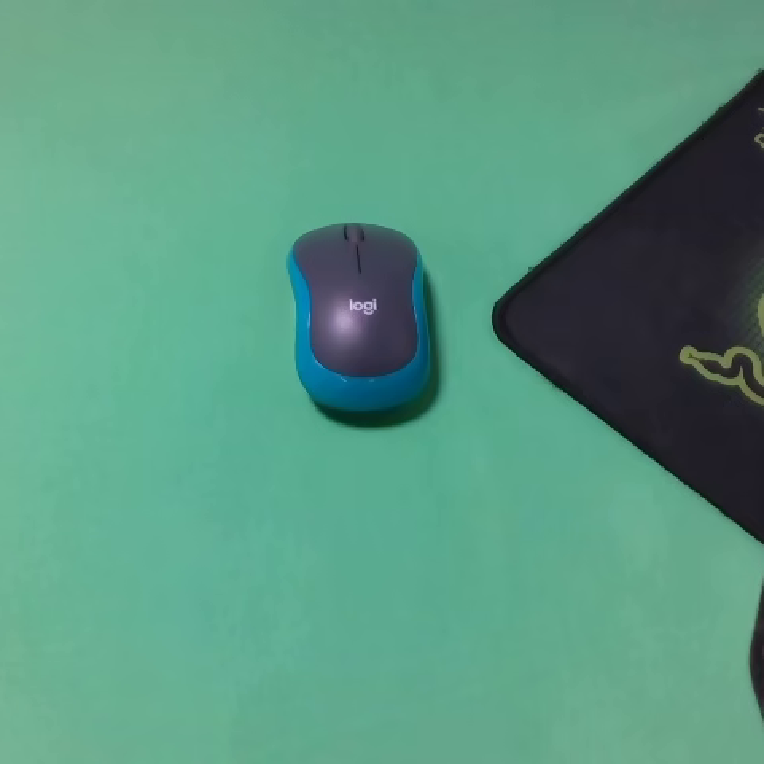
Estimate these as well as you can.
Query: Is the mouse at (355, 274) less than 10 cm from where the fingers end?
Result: no
